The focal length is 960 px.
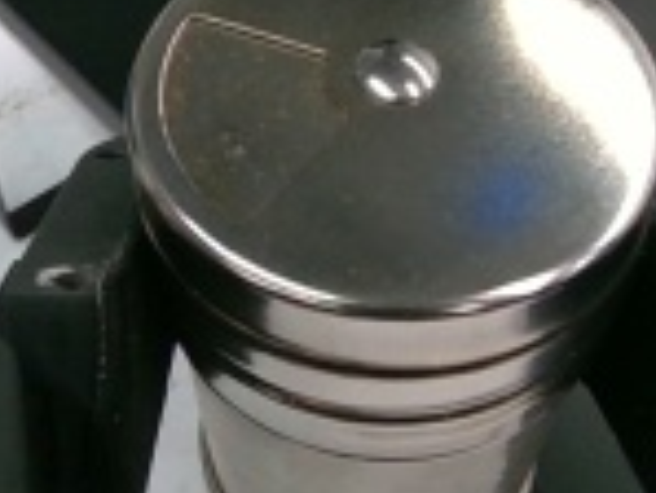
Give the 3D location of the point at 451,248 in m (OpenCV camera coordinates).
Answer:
(0.008, 0.000, 0.063)

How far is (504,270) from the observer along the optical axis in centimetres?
6.2

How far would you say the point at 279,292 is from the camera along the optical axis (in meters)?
0.062

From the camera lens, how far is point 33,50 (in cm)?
23.7

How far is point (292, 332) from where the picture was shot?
0.209 ft

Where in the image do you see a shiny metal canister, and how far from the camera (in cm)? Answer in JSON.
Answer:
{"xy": [385, 261], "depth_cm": 6.2}

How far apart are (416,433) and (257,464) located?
17mm

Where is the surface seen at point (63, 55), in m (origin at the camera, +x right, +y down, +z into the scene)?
(-0.063, -0.046, 0.223)

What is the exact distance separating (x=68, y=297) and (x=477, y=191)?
0.099 feet

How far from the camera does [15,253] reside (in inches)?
14.51

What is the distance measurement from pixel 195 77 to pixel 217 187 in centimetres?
1.1

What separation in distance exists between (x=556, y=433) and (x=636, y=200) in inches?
4.26

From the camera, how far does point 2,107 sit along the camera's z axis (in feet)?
1.366

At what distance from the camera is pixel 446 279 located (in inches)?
2.43

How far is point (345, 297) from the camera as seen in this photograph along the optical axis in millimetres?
61
